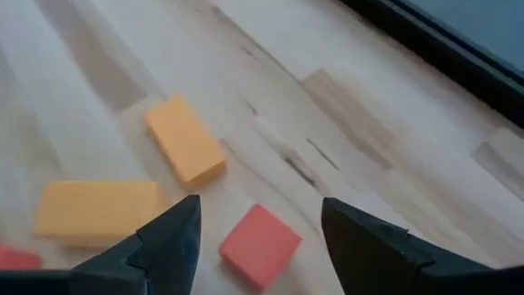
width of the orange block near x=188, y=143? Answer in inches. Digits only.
1.2
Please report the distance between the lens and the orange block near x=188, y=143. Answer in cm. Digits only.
18.5
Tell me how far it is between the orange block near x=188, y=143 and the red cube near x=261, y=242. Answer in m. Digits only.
0.074
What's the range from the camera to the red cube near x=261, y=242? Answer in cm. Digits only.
15.7
